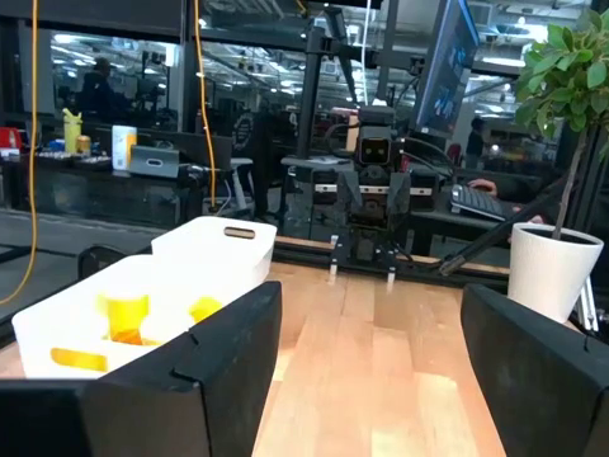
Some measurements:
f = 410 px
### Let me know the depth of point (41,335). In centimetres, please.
Its depth is about 33.2 centimetres.

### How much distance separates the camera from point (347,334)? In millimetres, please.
About 534 millimetres.

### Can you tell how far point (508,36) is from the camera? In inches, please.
Looks like 132.6 inches.

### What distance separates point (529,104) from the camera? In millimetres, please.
Somewhere near 560 millimetres.

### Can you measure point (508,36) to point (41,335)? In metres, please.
The distance is about 3.993 metres.

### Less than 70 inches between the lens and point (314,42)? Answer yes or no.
Yes.

